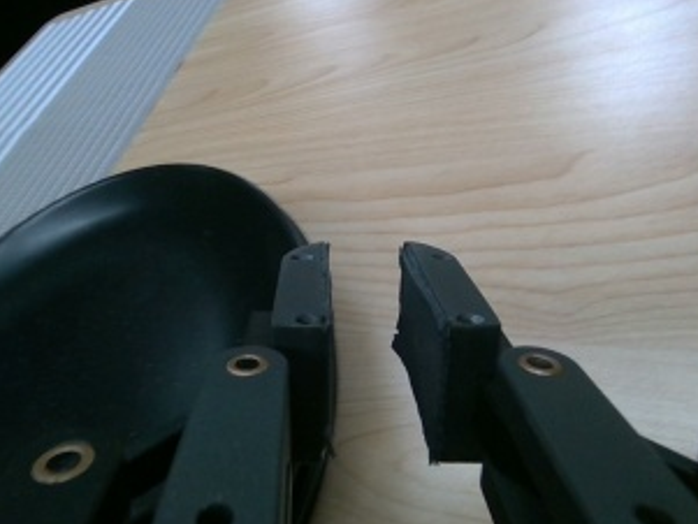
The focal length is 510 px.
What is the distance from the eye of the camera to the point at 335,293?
8.19 inches

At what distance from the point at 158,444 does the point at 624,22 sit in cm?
27.0

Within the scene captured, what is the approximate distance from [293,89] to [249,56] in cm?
7.4

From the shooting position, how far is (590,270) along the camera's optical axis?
0.575 feet

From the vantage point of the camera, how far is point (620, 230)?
18.0 cm

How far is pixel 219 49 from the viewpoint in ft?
1.265

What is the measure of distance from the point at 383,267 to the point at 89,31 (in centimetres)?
51.2

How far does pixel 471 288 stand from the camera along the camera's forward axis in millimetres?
84

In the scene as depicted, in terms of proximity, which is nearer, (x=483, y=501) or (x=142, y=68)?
(x=483, y=501)

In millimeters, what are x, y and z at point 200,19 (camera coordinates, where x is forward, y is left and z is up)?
(436, 132, 215)

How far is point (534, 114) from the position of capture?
226mm

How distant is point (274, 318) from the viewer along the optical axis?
8.0cm

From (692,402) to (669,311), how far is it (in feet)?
0.093

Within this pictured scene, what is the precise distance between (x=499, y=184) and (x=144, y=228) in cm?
16.1

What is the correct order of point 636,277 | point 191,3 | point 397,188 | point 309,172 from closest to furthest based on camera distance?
1. point 636,277
2. point 397,188
3. point 309,172
4. point 191,3

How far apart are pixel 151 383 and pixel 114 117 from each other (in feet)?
0.875

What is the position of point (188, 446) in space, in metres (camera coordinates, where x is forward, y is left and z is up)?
(0.058, 0.019, -0.021)

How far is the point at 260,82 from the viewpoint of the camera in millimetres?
331

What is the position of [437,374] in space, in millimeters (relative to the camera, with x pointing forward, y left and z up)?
(78, -13, -17)

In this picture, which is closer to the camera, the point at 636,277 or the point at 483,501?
the point at 483,501

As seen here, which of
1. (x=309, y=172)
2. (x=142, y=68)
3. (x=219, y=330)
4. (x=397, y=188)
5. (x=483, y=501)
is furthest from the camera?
(x=142, y=68)

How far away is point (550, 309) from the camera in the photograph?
0.172 metres

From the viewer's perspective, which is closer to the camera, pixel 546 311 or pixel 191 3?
pixel 546 311
